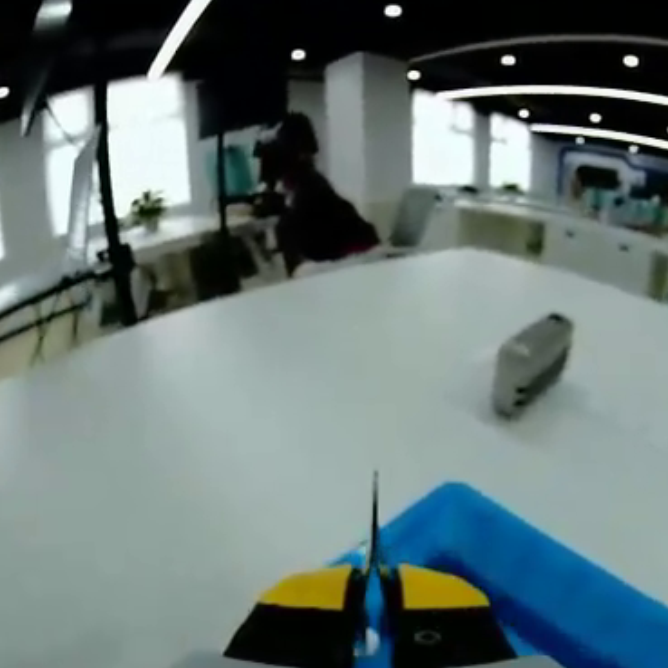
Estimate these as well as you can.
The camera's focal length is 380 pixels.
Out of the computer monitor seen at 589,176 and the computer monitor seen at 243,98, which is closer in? the computer monitor seen at 243,98
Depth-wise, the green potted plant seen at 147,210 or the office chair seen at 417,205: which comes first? the office chair
